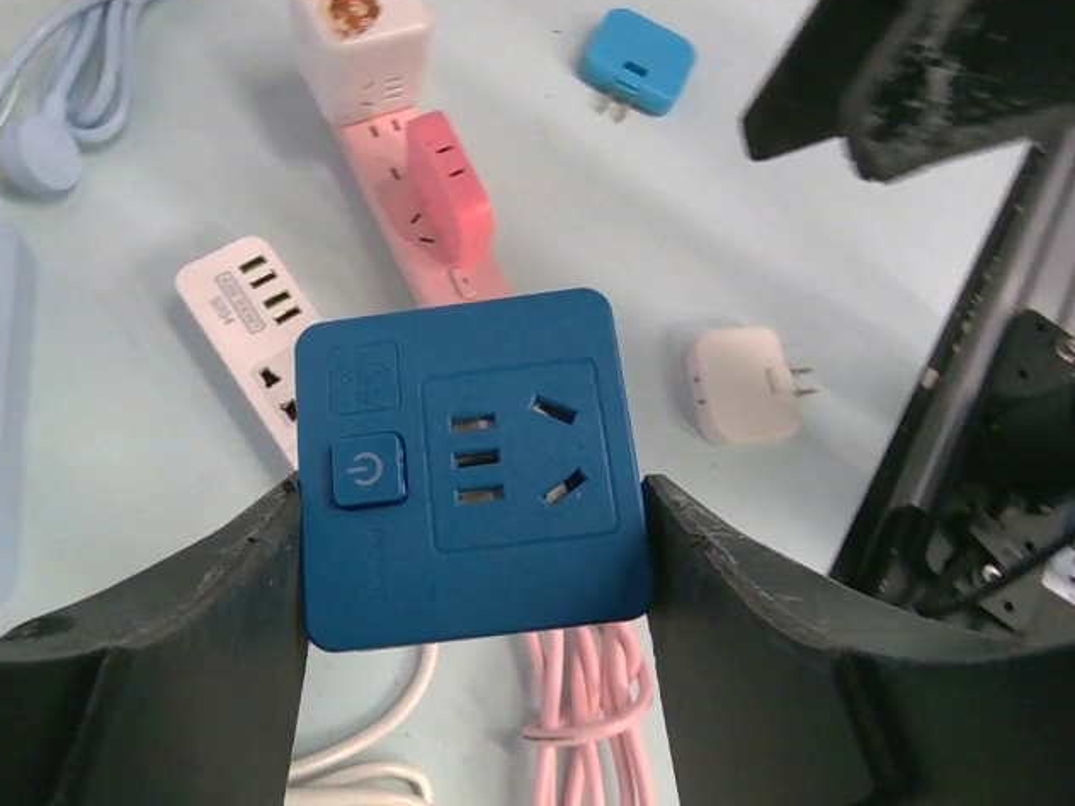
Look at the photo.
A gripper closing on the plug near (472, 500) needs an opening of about 57 mm.
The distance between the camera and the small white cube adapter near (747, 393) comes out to 403 mm.
